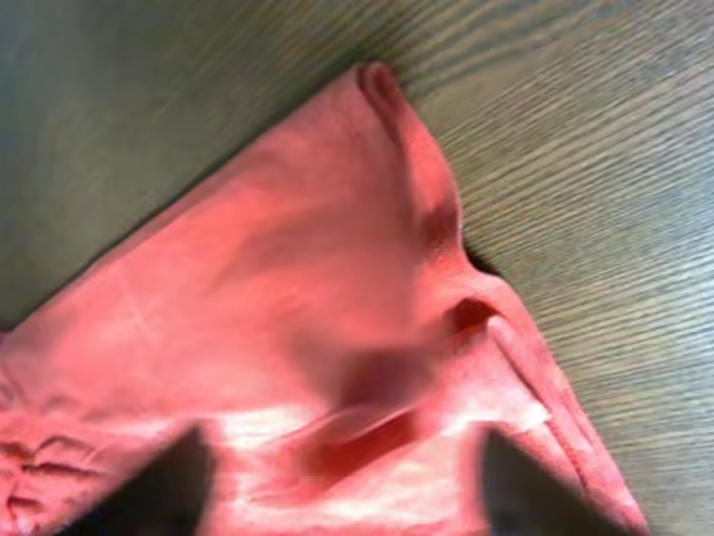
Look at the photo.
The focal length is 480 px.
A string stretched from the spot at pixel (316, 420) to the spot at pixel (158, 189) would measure 0.130 m.
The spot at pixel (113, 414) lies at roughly 0.314 m from the camera.
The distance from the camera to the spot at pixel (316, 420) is 0.231 m.
